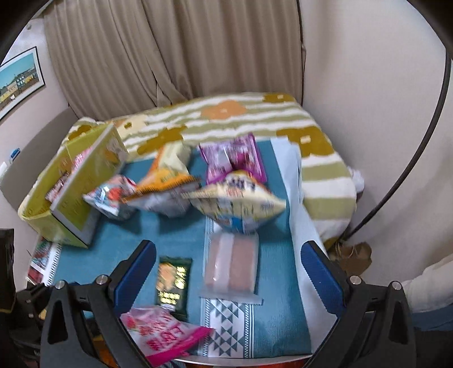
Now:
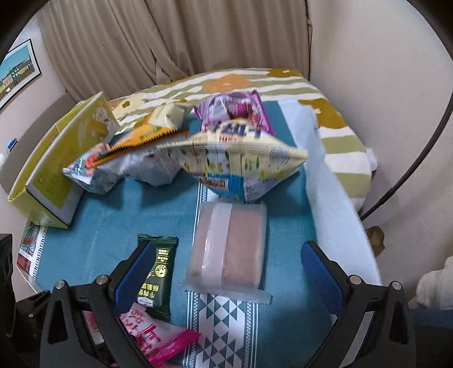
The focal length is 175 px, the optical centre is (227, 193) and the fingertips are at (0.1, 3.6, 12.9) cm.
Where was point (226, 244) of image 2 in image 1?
[230, 263]
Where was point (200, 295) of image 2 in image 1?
[210, 300]
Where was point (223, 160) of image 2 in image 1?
[229, 207]
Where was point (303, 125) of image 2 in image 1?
[290, 164]
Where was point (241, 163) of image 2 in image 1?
[241, 209]
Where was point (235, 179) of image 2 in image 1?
[236, 219]
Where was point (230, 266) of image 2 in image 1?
[234, 278]
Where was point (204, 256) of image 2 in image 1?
[215, 272]
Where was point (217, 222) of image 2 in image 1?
[223, 247]
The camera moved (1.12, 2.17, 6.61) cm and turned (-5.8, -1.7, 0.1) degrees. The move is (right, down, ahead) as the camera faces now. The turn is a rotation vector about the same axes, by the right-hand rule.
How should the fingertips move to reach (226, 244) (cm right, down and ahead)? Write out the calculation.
Same point in image 1: (230, 263)
Lens distortion: small
Without the rotation = (230, 263) rotated by (5.8, 1.7, -0.1) degrees = (235, 243)
Parallax in x = 235 - 226 = 9 px, too small to triangulate
Depth by eye ≈ 14.4 cm
Right of the camera ≈ -0.1 cm
Down from the camera ≈ 4.4 cm
From the fingertips = (right, down, depth) - fingertips = (-0.1, 4.4, 14.4) - (0.1, 3.6, 12.9) = (-0.2, 0.8, 1.5) cm
If I closed now, would that point be between the fingertips? maybe
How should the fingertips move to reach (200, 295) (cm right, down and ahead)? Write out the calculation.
Same point in image 1: (210, 300)
Lens distortion: too large to triangulate
Depth by eye ≈ 15.0 cm
Right of the camera ≈ -2.6 cm
Down from the camera ≈ 10.1 cm
From the fingertips = (right, down, depth) - fingertips = (-2.6, 10.1, 15.0) - (0.1, 3.6, 12.9) = (-2.7, 6.5, 2.1) cm
If I closed now, would that point be between the fingertips? no
